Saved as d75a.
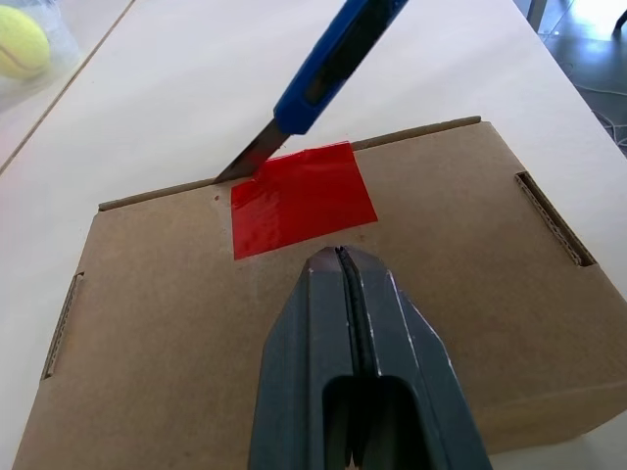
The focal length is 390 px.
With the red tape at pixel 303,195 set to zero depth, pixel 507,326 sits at -4 cm.
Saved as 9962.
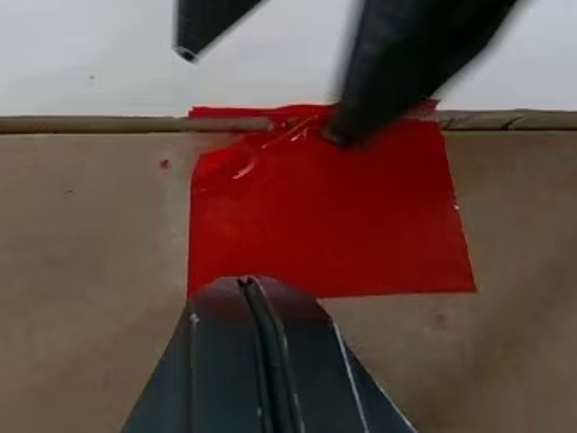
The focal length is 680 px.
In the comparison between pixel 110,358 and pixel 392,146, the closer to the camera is pixel 110,358.
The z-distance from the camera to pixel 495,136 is 12 cm.
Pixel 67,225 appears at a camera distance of 11 cm.
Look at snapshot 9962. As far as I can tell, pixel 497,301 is 11 cm from the camera.
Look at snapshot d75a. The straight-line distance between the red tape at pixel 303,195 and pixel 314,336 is 7 cm.
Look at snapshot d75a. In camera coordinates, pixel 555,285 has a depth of 9 cm.
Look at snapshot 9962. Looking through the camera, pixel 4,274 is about 11 cm away.
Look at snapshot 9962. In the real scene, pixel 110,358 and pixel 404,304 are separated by 5 cm, point to point.
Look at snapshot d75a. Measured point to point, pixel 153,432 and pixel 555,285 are 10 cm apart.
